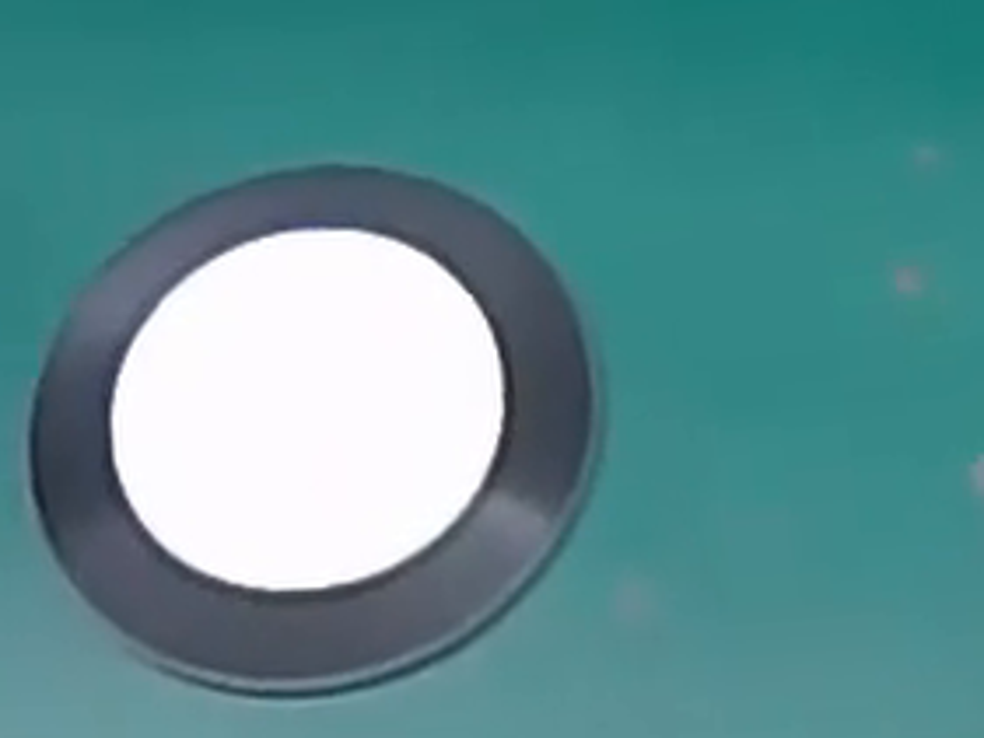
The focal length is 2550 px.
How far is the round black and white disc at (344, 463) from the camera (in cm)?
45.7
